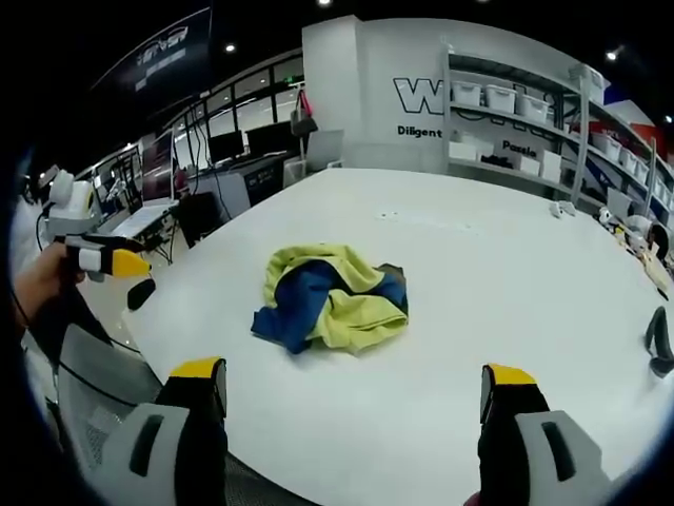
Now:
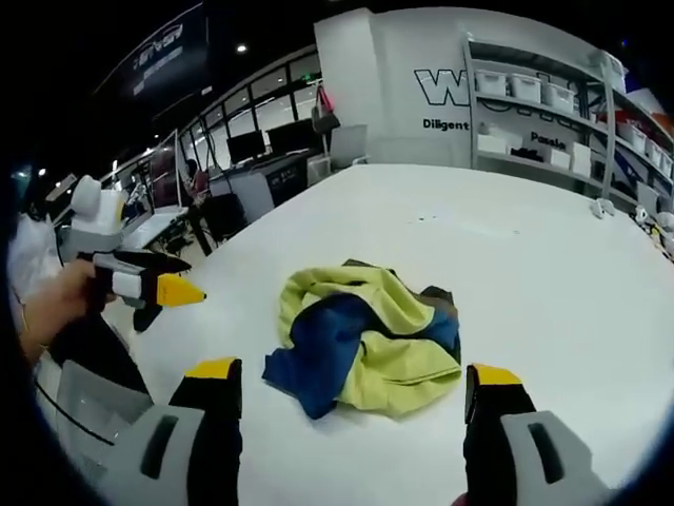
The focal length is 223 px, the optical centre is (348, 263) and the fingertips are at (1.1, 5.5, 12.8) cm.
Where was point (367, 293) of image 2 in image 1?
[333, 261]
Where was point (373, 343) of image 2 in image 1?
[338, 297]
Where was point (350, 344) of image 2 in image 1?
[320, 293]
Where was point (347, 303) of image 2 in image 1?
[318, 267]
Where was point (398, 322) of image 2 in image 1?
[357, 282]
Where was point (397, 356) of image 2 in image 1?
[356, 308]
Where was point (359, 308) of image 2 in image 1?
[328, 271]
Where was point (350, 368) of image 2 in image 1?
[320, 313]
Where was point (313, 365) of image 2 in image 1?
[292, 315]
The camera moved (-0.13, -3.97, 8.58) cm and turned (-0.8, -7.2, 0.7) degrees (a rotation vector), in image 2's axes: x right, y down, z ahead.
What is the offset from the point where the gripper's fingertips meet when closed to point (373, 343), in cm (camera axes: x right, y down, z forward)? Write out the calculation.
Match in image 1: (338, 297)
Lens distortion: too large to triangulate
Depth by eye ≈ 21.7 cm
Right of the camera ≈ 2.5 cm
Down from the camera ≈ 8.1 cm
Offset = (right, down, depth) - fingertips = (2.5, 8.1, 21.7) - (1.1, 5.5, 12.8) = (1.4, 2.6, 8.9) cm
Between the fingers? no
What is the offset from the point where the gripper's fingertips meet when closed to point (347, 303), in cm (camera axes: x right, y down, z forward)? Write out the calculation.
Match in image 1: (318, 267)
Lens distortion: small
Corrected for the turn = (318, 267) rotated by (0.8, 7.2, -0.7) degrees = (346, 264)
Shift in y = 264 - 303 = -39 px
Pixels from centre = 264 - 263 = 1 px
Depth = (focal length * move down - pixels from centre * move ahead) / shift = (223 * (-3.97) - 1 * 8.58) / (-39) = (-885.31 - 8.58) / (-39) = -893.89 / (-39) = 22.9 cm
Right of the camera = (x - centre x) * depth / focal length = (347 - 348) * 22.9 / 223 = -0.1 cm
Down from the camera = (y - centre y) * depth / focal length = (303 - 263) * 22.9 / 223 = 4.1 cm
Offset = (right, down, depth) - fingertips = (-0.1, 4.1, 22.9) - (1.1, 5.5, 12.8) = (-1.2, -1.4, 10.1) cm
Between the fingers? no
